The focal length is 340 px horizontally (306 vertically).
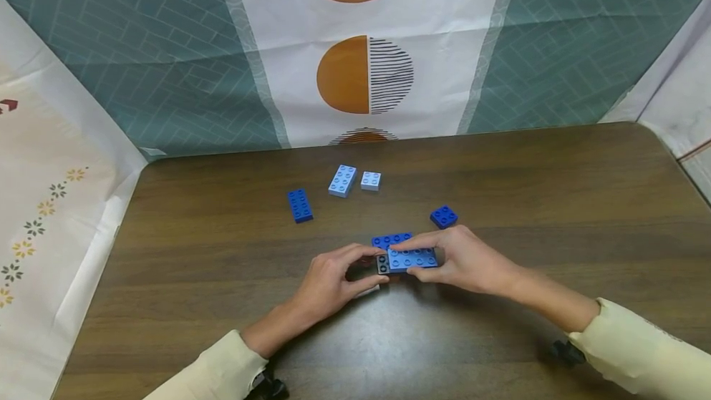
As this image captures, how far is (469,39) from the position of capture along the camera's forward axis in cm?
50.2

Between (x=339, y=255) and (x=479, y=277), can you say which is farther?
(x=339, y=255)

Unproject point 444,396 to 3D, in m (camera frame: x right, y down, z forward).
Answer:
(0.114, 0.280, 0.433)

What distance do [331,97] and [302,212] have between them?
22.1cm

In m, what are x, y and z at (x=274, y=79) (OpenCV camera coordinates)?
(-0.127, -0.210, 0.530)

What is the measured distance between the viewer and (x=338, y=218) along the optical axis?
1.946 ft

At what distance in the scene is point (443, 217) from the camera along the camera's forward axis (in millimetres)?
550

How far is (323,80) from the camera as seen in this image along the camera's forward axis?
54.1 cm

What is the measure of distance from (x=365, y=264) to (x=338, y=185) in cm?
17.1

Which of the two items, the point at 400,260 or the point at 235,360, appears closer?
the point at 235,360

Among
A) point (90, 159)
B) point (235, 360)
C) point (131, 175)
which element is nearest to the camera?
point (235, 360)

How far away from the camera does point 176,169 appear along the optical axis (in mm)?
691

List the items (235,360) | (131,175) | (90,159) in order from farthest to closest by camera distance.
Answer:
(131,175) > (90,159) > (235,360)

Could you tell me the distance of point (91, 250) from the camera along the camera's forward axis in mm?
567

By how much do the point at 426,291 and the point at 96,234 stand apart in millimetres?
580

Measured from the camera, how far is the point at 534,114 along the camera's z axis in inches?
25.26

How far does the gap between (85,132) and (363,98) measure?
461 millimetres

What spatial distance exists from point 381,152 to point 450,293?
32.2 centimetres

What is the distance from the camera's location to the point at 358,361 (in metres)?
0.464

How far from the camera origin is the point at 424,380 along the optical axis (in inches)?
17.55

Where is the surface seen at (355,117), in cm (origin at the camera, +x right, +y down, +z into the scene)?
(0.0, -16.6, 61.3)

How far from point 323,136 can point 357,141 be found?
73 mm

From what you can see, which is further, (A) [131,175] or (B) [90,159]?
(A) [131,175]
